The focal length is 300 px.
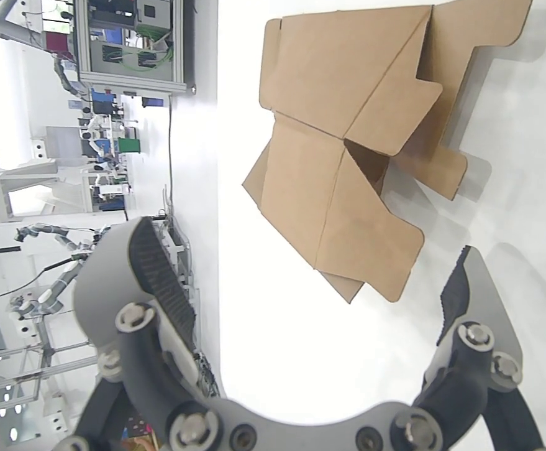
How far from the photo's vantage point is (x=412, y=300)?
0.548 ft

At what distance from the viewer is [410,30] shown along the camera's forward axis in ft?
0.449

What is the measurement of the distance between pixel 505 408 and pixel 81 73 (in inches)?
122.47

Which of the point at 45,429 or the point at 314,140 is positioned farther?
the point at 45,429

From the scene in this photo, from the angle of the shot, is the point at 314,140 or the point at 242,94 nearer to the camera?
the point at 314,140

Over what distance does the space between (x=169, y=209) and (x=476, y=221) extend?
15.094 ft

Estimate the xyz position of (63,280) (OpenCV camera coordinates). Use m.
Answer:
(-2.089, 0.552, 3.103)

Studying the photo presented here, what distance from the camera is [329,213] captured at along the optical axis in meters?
0.164

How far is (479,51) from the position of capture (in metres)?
0.121

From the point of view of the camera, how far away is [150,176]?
5.508 m

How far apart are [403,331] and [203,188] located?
2896mm

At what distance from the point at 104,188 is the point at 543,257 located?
7.969m

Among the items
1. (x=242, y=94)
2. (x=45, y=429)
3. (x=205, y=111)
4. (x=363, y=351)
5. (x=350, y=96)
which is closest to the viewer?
(x=350, y=96)

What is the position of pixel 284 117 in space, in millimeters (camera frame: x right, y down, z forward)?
(8, -71, 199)

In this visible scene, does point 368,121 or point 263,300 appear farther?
point 263,300

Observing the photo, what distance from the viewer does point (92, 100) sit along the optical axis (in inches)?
247.99

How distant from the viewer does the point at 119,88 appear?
268.2 cm

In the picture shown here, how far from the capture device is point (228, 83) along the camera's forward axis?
1.276ft

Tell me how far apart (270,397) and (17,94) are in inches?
267.33

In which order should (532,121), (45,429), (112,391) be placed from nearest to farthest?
(112,391) < (532,121) < (45,429)

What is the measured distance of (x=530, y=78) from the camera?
0.104m

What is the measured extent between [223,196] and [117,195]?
7.711 m

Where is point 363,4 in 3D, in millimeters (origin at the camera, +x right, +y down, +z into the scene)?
(57, -140, 181)
